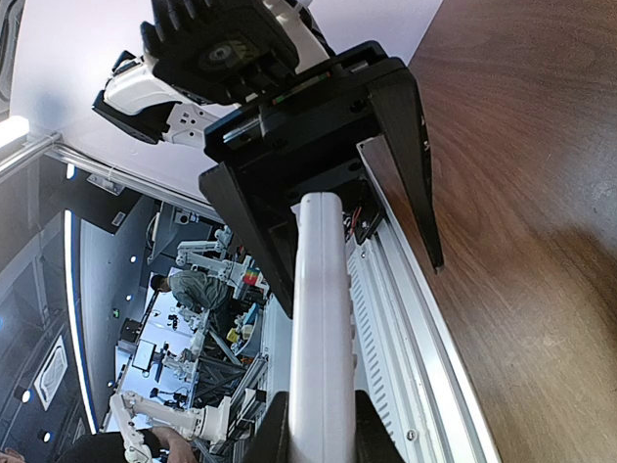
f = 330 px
**How much more distant from the viewpoint is the point at (508, 115) than the point at (237, 129)?**
Approximately 11.9 cm

**How much more distant from the viewpoint is the point at (107, 109) than the point at (246, 48)?**
Approximately 26.6 cm

**How much more distant from the viewpoint is the point at (240, 415) than the point at (279, 448)?**
Approximately 68.3 cm

**What distance separates the point at (160, 18) from the camera?**
Approximately 7.0 cm

**How far is the point at (237, 129) away from the point at (107, 109)?**
Approximately 32.6 cm

